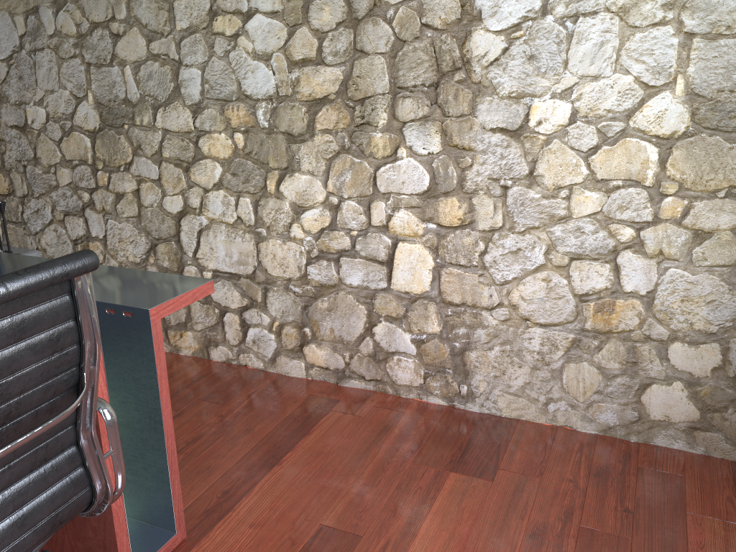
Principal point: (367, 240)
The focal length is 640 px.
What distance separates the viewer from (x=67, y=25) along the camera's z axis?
2952 millimetres

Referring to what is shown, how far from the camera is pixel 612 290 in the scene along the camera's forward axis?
2209 mm

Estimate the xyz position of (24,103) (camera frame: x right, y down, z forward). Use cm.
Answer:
(-172, -69, 320)

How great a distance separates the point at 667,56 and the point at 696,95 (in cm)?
15

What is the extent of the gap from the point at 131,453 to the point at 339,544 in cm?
65

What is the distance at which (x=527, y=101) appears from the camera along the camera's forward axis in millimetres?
2176

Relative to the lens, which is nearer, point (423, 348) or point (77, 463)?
point (77, 463)

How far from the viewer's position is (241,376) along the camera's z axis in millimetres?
2902

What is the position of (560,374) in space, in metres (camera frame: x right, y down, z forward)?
(0.72, 0.50, 2.36)

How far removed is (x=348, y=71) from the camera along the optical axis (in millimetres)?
2433

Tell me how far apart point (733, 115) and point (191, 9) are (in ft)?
6.78

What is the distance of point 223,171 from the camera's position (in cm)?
279

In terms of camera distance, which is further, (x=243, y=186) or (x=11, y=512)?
(x=243, y=186)

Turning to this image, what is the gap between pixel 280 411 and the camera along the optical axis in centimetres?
258

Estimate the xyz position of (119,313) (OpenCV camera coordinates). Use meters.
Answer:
(-0.67, 0.20, 1.71)

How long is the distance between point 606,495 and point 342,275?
1264 mm

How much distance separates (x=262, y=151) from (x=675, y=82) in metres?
1.57

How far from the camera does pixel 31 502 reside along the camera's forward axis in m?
1.20

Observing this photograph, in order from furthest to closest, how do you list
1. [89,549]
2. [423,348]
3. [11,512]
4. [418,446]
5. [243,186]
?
[243,186], [423,348], [418,446], [89,549], [11,512]

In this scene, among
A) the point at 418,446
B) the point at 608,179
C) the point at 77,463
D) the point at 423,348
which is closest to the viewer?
the point at 77,463

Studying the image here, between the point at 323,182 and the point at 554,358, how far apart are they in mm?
1122

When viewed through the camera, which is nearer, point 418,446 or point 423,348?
point 418,446

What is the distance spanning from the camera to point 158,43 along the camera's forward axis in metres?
2.76
